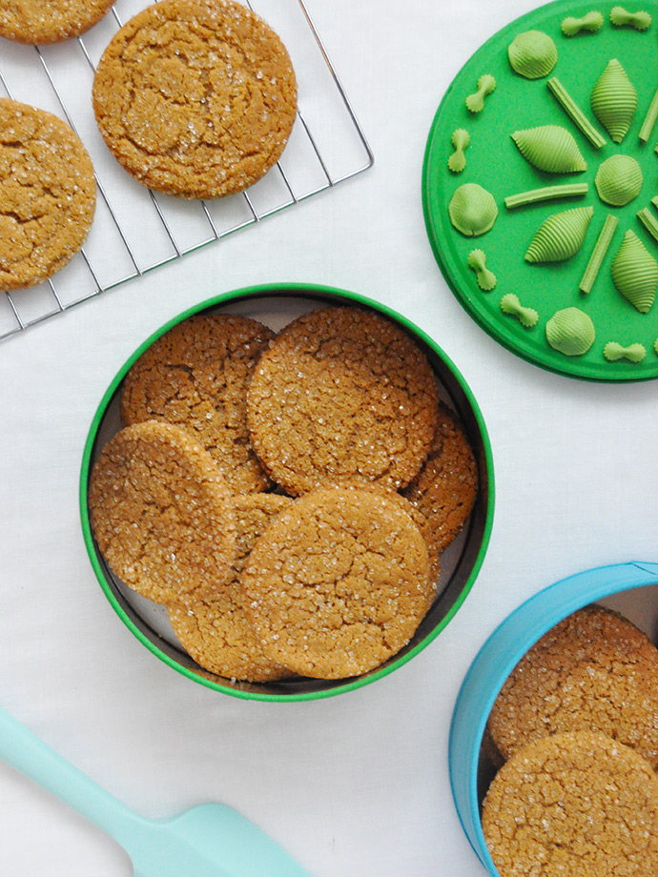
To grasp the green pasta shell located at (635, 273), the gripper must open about 21 mm.
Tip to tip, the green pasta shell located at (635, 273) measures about 39 mm.
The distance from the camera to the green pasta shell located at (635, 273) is 526 mm.
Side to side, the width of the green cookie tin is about 187 mm.
